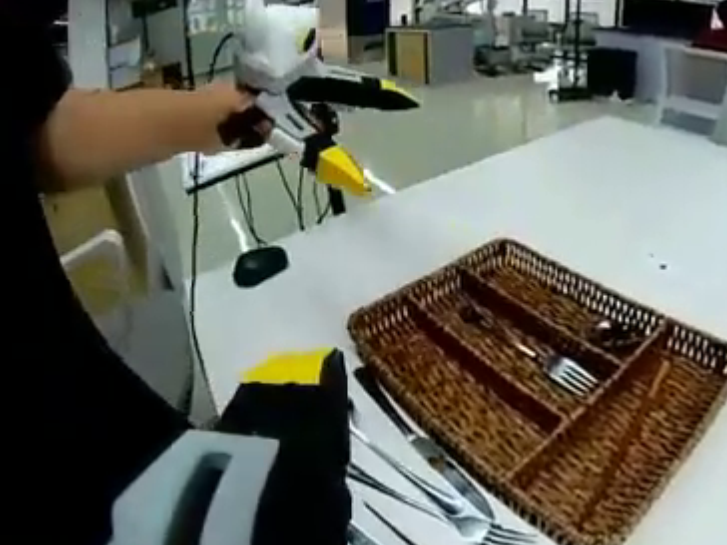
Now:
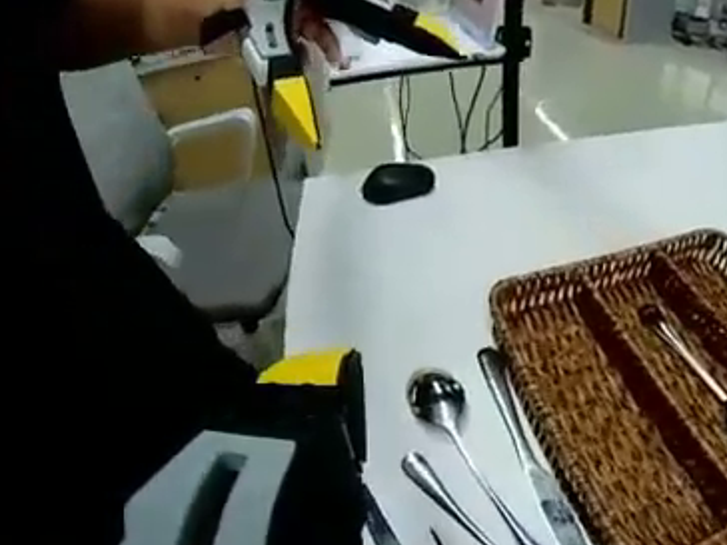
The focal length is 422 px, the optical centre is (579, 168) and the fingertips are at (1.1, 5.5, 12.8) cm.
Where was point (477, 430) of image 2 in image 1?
[370, 425]
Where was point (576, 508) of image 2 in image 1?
[453, 457]
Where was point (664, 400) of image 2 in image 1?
[490, 369]
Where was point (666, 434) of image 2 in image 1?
[498, 391]
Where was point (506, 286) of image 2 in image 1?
[357, 317]
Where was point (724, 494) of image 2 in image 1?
[547, 417]
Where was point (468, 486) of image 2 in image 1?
[378, 464]
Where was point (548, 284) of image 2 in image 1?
[386, 309]
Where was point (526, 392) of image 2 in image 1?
[394, 388]
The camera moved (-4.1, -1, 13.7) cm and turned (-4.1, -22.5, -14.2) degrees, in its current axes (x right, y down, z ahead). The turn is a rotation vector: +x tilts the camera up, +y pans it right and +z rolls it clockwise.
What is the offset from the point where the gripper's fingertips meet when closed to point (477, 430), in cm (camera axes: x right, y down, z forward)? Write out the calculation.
In image 1: (370, 425)
Lens distortion: large, but it has little effect on this depth
With the camera's turn undone = (370, 425) rotated by (4.1, 22.5, 14.2) degrees = (510, 327)
Disparity in y = 327 - 430 = -103 px
Pixels from centre = 327 - 168 = 159 px
Depth = (focal length × move down - pixels from centre × move ahead) / disparity = (422 × (-1) - 159 × 13.7) / (-103) = (-422 - 2178.3) / (-103) = -2600.3 / (-103) = 25.2 cm
Right of the camera ≈ -7.3 cm
Down from the camera ≈ 18.7 cm
From the fingertips = (right, down, depth) - fingertips = (-7.3, 18.7, 25.2) - (1.1, 5.5, 12.8) = (-8.4, 13.2, 12.4) cm
Would closing now pinch that exact spot? no
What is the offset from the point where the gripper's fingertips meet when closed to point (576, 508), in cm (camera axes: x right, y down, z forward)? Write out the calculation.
In image 1: (453, 457)
Lens distortion: too large to triangulate
Depth ≈ 21.2 cm
Right of the camera ≈ -0.2 cm
Down from the camera ≈ 22.5 cm
From the fingertips = (right, down, depth) - fingertips = (-0.2, 22.5, 21.2) - (1.1, 5.5, 12.8) = (-1.3, 17.0, 8.4) cm
Would closing now pinch that exact spot? no
